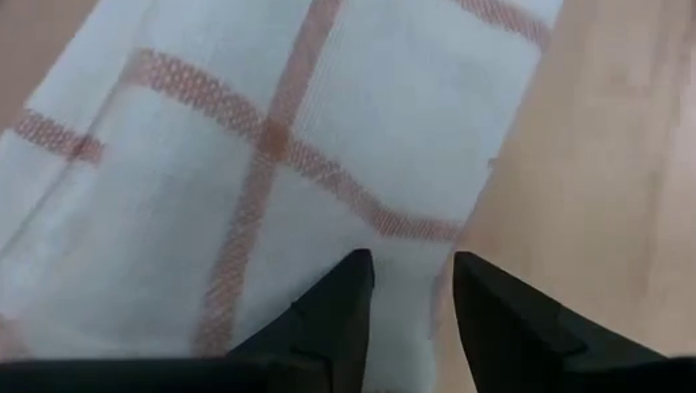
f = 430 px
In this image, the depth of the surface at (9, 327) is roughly 9 cm.
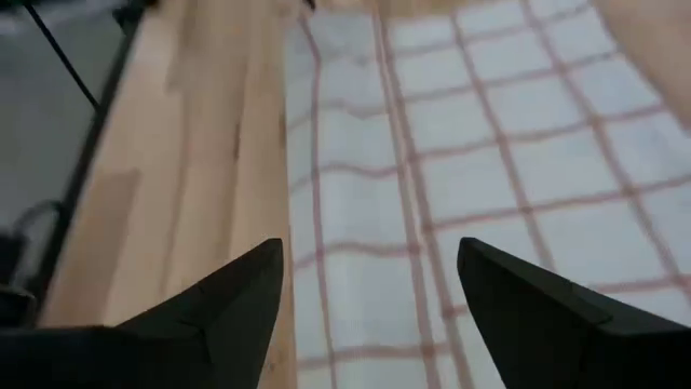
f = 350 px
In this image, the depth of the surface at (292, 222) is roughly 26 cm.
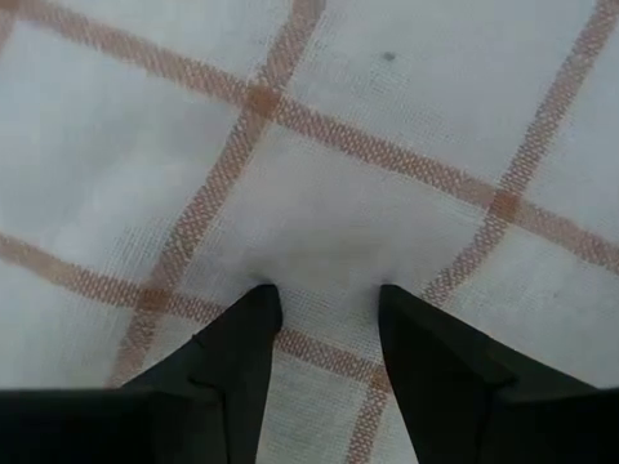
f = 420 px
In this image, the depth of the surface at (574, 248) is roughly 11 cm.
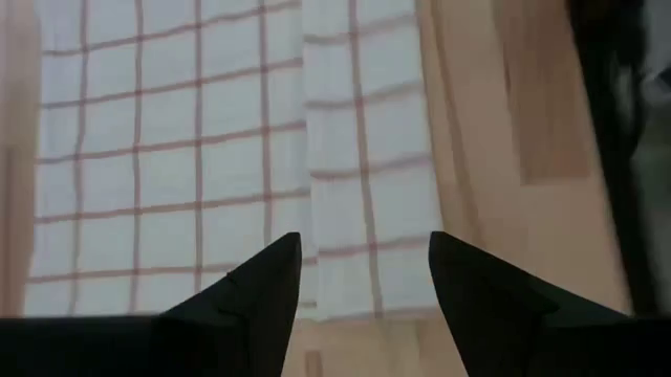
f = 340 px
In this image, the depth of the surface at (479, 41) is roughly 25 cm.
